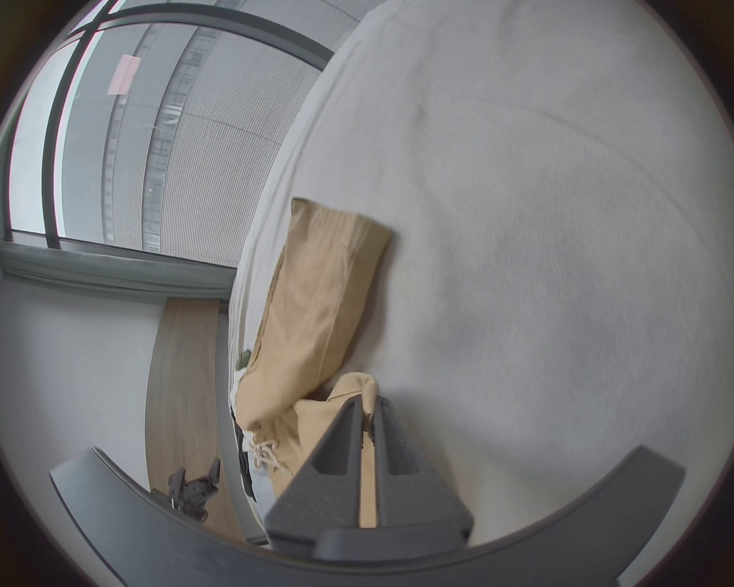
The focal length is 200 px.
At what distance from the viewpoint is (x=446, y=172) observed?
0.347ft

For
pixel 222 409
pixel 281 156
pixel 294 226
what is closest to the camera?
pixel 294 226

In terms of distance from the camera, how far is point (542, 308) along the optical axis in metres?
0.07

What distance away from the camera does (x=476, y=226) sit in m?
0.09

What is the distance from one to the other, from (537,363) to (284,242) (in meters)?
0.37

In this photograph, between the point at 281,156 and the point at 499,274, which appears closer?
the point at 499,274

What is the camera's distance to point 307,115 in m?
0.44

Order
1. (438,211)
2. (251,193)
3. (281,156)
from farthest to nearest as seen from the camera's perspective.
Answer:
(251,193), (281,156), (438,211)

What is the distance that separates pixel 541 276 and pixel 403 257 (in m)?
0.08

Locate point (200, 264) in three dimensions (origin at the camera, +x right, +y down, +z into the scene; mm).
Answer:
(-1077, -195, 1049)

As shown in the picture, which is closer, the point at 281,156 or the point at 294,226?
the point at 294,226

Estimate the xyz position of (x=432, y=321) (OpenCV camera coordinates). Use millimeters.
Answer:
(36, 15, 106)

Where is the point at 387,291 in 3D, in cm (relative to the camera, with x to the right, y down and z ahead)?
(1.4, -0.3, 13.4)

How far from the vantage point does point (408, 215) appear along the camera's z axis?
127 millimetres

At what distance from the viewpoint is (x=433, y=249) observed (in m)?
0.11

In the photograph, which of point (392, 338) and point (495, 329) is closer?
point (495, 329)

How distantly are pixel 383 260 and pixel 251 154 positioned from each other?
117.9cm

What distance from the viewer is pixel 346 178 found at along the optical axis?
201mm

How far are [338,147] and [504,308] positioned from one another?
0.28 metres

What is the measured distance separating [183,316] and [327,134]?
140.0 centimetres

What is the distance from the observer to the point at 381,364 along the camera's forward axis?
13.1cm

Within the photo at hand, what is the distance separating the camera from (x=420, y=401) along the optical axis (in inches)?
4.11

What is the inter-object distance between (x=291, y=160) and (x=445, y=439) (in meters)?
0.59
